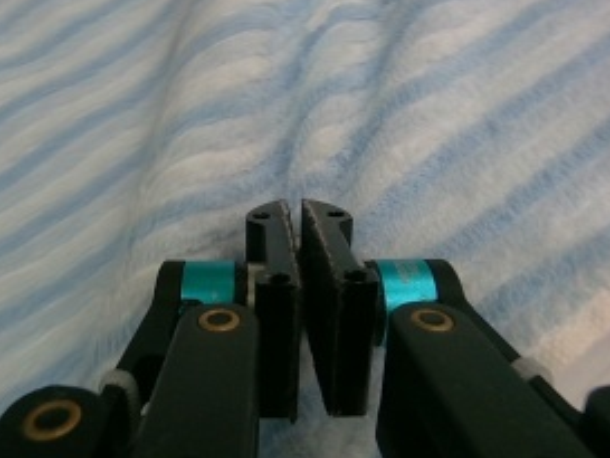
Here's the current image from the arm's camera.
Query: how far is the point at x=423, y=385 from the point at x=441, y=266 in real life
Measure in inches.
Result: 1.1
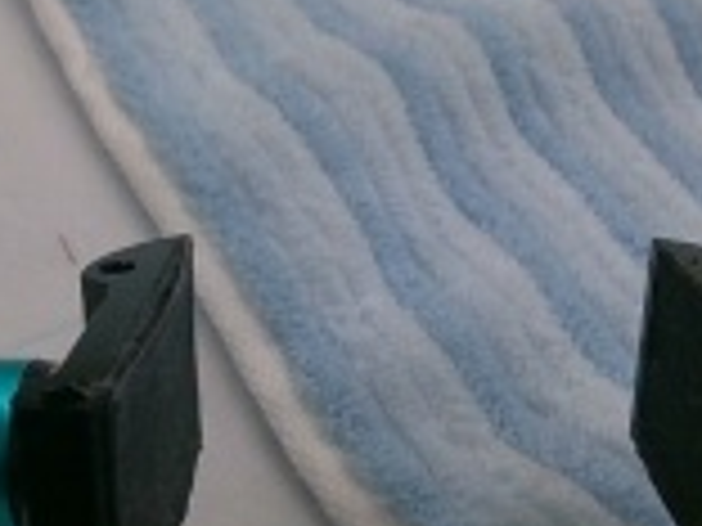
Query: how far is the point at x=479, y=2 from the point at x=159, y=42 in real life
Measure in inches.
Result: 2.5
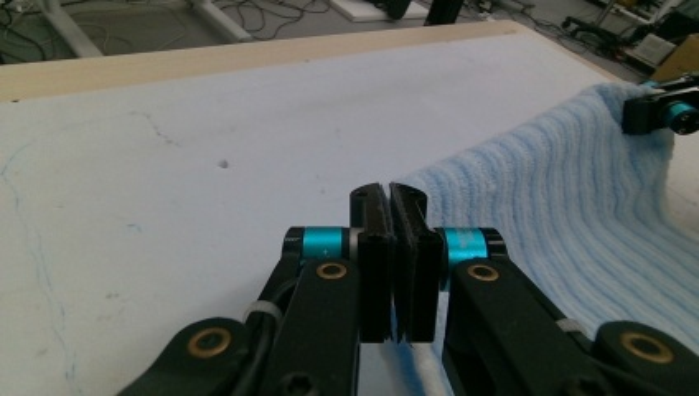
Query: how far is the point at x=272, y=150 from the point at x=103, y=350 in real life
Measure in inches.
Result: 5.3
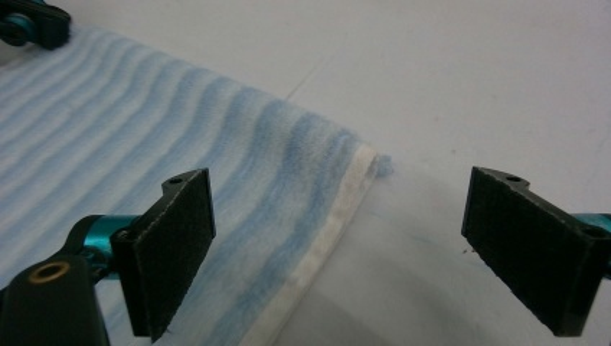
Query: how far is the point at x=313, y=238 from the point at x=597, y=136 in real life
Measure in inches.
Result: 4.9
